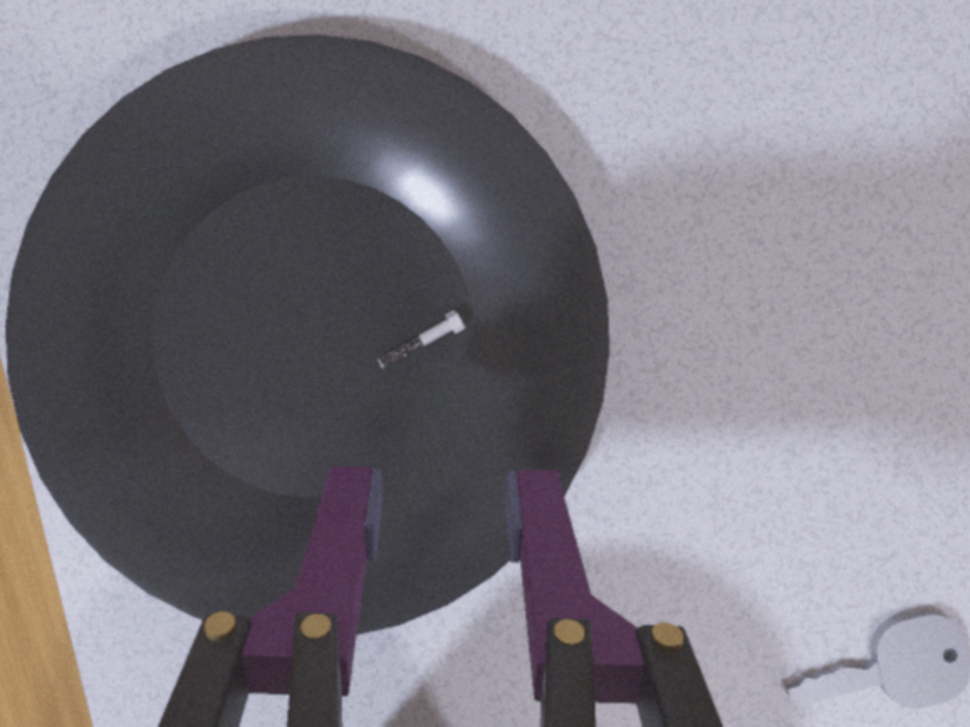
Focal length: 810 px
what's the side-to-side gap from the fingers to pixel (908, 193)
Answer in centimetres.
12.2 to the right
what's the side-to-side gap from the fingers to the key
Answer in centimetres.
12.1 to the right
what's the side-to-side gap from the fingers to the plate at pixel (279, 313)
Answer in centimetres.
4.3 to the left
